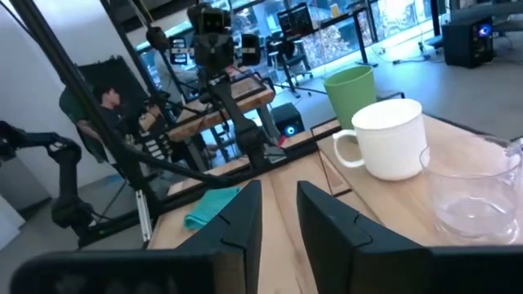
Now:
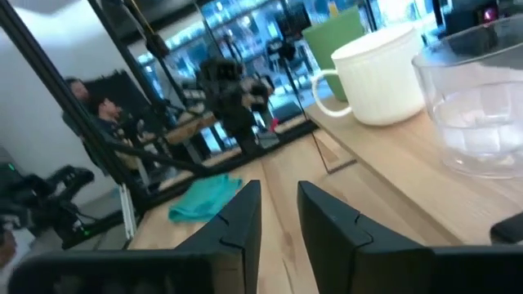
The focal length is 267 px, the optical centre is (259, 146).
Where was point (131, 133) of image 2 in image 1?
[134, 128]
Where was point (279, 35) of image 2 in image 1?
[278, 30]
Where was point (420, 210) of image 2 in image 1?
hidden
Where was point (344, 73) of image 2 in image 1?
[363, 139]
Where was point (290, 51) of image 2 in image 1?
[290, 50]
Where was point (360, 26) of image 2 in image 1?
[374, 85]
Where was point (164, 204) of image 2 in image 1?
[177, 210]
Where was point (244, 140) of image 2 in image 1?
[254, 155]
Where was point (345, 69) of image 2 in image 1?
[364, 137]
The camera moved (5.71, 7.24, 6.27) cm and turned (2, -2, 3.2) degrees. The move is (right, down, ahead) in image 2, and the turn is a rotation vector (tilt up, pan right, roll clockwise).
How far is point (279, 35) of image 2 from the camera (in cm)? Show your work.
Same point in image 1: (278, 30)
Lens distortion: small
Without the rotation = (278, 30) rotated by (-2, 2, -3.2) degrees = (281, 40)
Disparity in y = 40 - 35 = 5 px, too small to triangulate
Depth by eye ~ 433.6 cm
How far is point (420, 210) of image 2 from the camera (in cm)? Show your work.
Same point in image 1: hidden, so can't triangulate
Depth by eye ~ 18.3 cm
